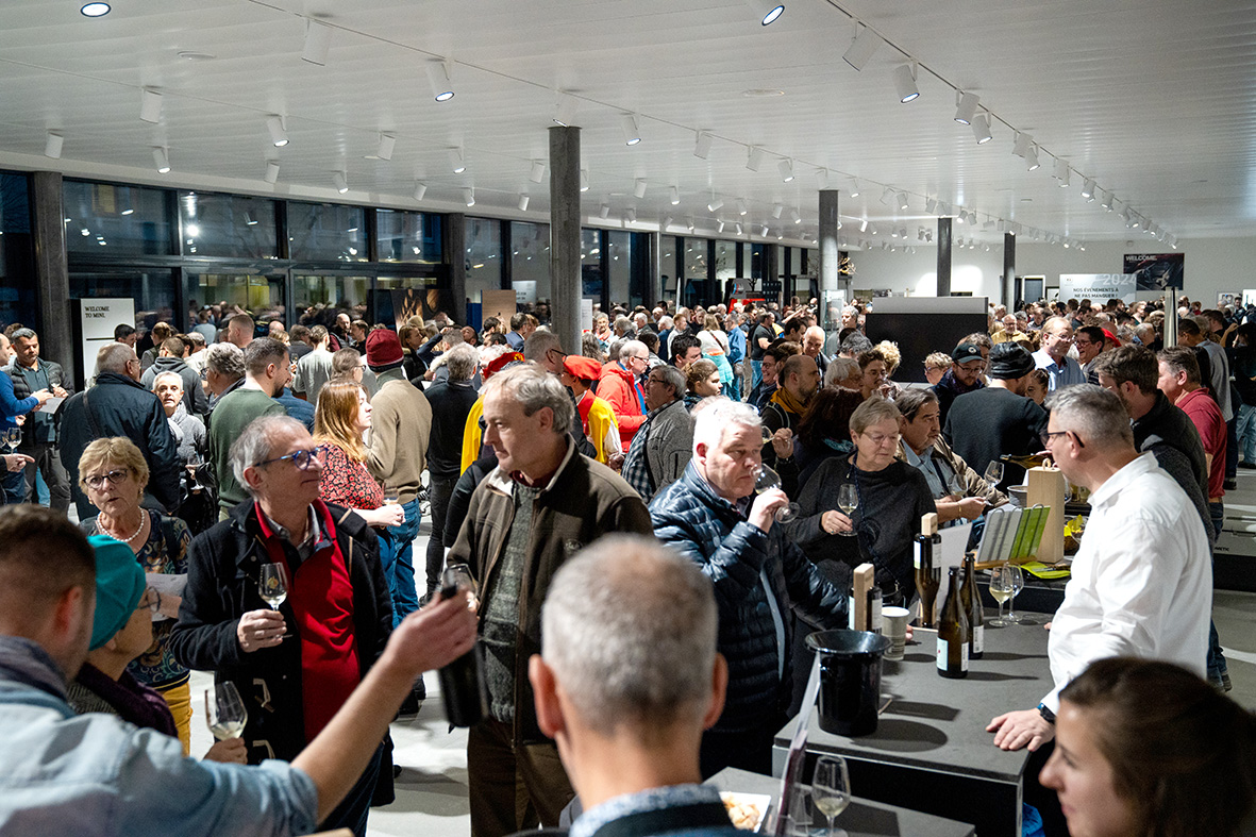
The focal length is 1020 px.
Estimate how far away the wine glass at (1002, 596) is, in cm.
337.7
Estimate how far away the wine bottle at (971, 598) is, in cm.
305.9
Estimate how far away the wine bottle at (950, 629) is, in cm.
293.9
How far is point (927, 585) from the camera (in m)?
3.33
